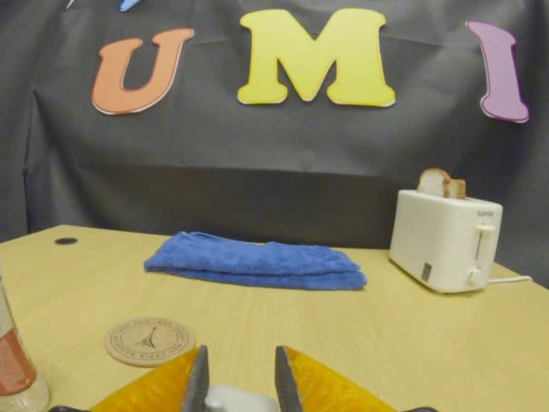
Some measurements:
range to the round coaster at 149,341 (centimeters) = 24.8
point-to-point distance the blue cloth at 253,260–the round coaster at 149,341 (centimeters) = 23.9
sensor-to-pixel 372,168 distance (centimeters) = 59.9
dist the toaster at 446,239 to pixel 182,173 (centimeters) = 54.9
the blue cloth at 253,260 z-depth (centimeters) = 46.3
distance between pixel 352,392 and pixel 372,168 (centimeters) = 56.5
the toaster at 446,239 camera depth (centimeters) = 39.9
